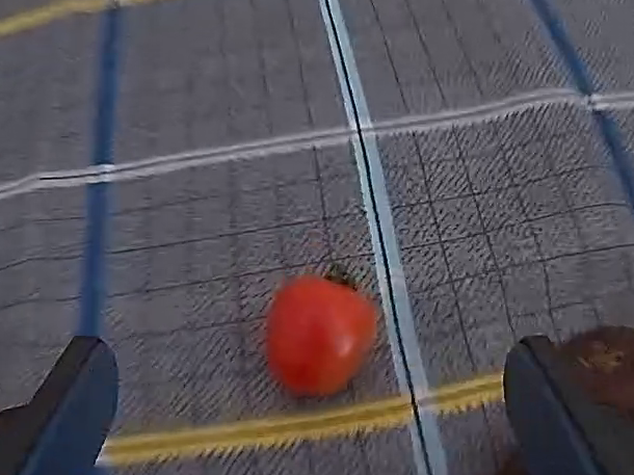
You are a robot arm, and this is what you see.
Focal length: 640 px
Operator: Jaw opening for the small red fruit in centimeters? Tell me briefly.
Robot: Maybe 3.3cm.
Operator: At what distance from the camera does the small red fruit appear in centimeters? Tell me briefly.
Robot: Approximately 17.5cm.
